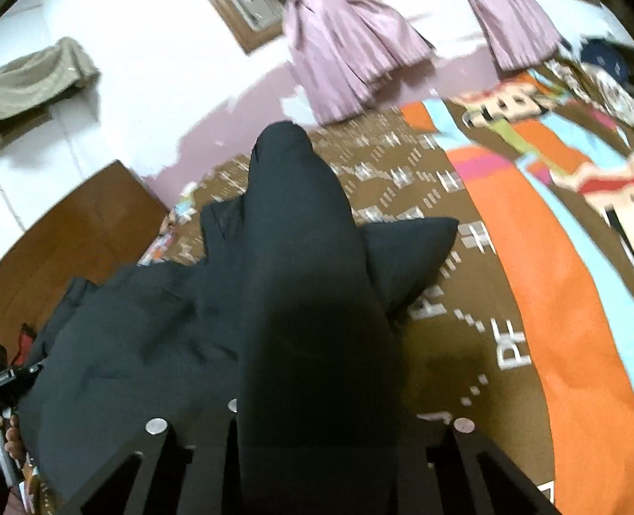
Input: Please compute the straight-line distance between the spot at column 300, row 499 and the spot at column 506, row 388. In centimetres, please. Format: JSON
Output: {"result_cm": 12.1}
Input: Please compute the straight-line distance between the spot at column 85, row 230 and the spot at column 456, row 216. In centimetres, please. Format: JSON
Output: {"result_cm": 127.6}
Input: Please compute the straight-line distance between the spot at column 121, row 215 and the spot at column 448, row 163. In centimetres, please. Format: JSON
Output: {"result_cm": 131.0}
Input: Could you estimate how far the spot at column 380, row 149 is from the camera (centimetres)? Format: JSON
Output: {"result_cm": 37.7}
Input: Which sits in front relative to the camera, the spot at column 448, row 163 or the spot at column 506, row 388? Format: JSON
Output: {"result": "spot at column 506, row 388"}
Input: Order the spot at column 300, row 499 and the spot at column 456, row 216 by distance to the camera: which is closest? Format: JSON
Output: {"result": "spot at column 300, row 499"}
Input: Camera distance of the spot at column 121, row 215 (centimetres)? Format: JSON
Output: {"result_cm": 103.3}
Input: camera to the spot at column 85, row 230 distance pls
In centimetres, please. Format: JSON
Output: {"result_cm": 84.4}
